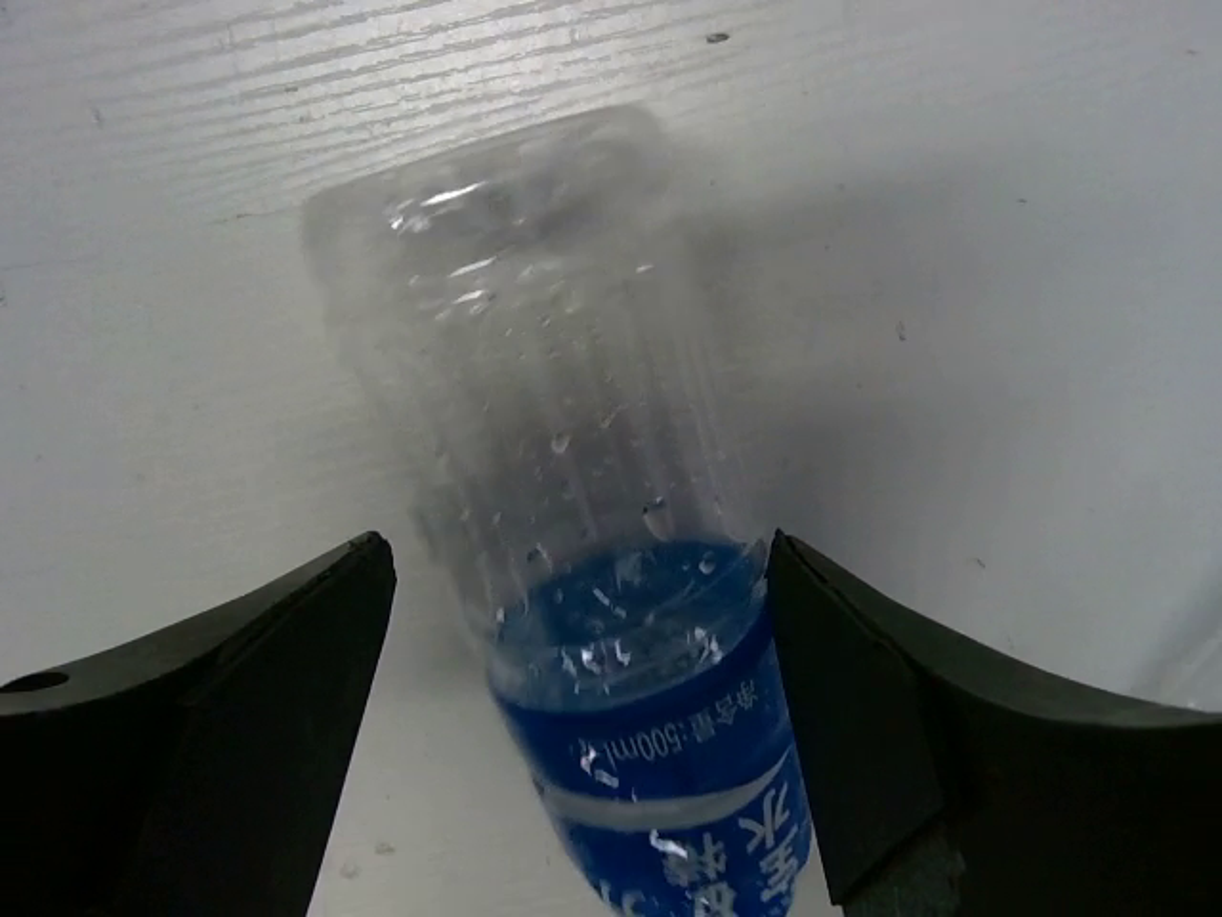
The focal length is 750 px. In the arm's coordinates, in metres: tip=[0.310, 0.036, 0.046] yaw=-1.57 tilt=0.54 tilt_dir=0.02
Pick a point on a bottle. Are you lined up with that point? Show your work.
Bottle: pixel (516, 316)
Spot straight below the gripper: (586, 491)
Error right in the image ≈ -0.016 m
Error up in the image ≈ 0.042 m
Image right, in the arm's axes = (cos(yaw), sin(yaw)) = (cos(-1.57), sin(-1.57)) = (0.001, -1.000)
Image up, in the arm's axes = (-sin(yaw), cos(yaw)) = (1.000, 0.001)
Move = error right × image right + error up × image up = -0.016 × (0.001, -1.000) + 0.042 × (1.000, 0.001) = (0.042, 0.016) m
New position = tip + move = (0.310, 0.036) + (0.042, 0.016) = (0.352, 0.052) m
Distance to move = √(0.042² + 0.016²) = 0.045 m
Lined up (within 0.02 m)? 0.045 ≥ 0.02, so no
